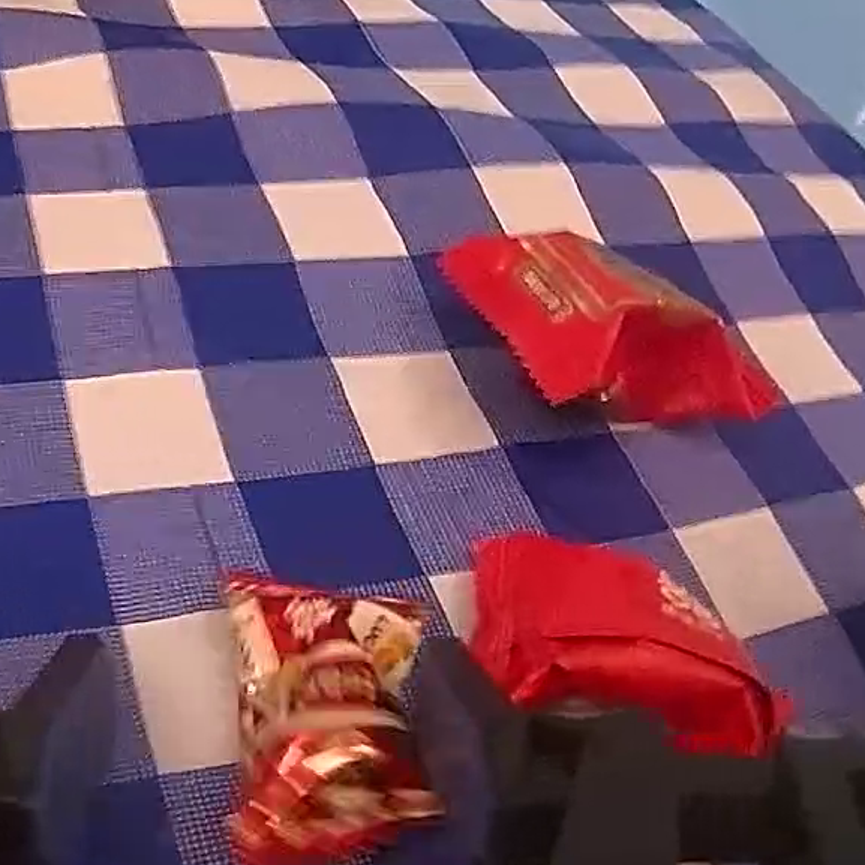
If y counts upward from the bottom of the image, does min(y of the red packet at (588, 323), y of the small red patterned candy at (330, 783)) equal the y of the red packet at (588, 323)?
No.

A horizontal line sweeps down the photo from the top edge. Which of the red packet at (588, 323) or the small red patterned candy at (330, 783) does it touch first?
The red packet.

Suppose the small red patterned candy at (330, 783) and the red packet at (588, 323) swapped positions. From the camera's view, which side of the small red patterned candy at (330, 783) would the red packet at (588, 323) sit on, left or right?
Left.

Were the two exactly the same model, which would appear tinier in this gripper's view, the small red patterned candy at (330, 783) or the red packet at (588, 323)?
The red packet.

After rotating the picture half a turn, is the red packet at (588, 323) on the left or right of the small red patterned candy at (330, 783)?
Left.

